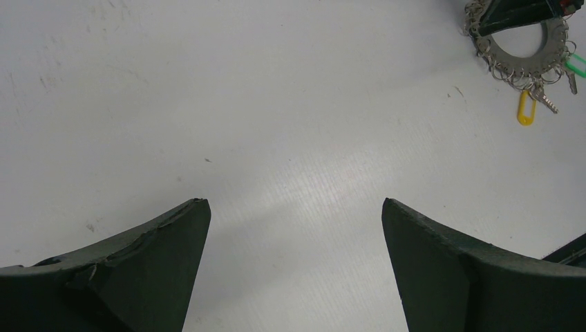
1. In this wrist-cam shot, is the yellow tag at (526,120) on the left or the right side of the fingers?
right
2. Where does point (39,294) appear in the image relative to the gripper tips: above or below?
below
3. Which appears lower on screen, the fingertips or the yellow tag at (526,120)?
the fingertips
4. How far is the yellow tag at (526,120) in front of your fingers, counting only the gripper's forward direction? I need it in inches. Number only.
8.1
